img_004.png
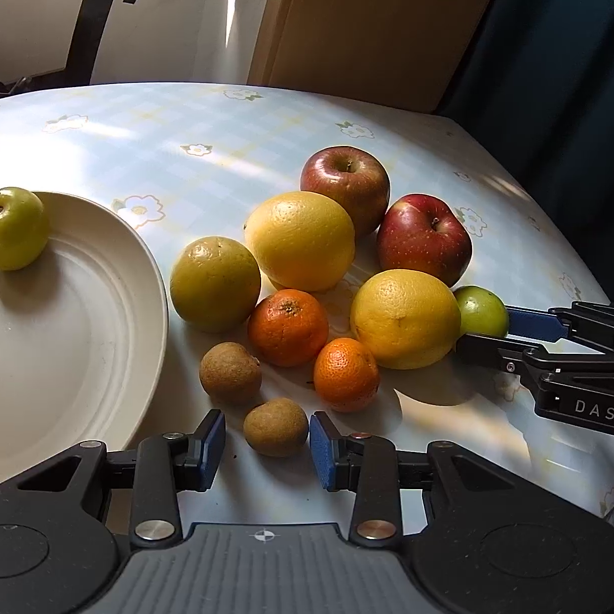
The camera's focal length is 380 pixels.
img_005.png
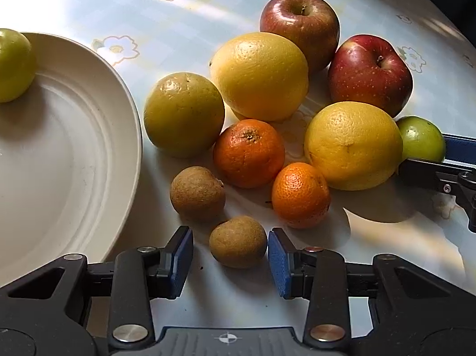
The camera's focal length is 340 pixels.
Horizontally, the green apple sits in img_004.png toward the left.
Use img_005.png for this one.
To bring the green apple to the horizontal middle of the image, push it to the right.
